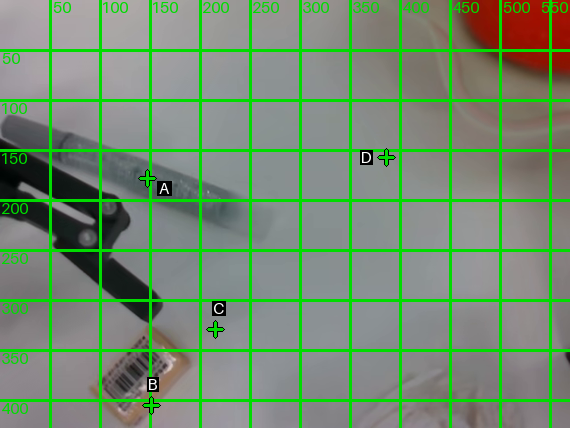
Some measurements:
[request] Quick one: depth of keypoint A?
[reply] It's roughly 23.4 centimetres from the lens.
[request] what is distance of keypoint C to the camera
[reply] I'd estimate 22.2 centimetres.
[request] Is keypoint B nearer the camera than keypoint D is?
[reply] yes
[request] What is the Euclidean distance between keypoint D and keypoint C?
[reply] Around 10.7 centimetres.
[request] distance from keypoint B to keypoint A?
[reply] Somewhere around 9.3 centimetres.
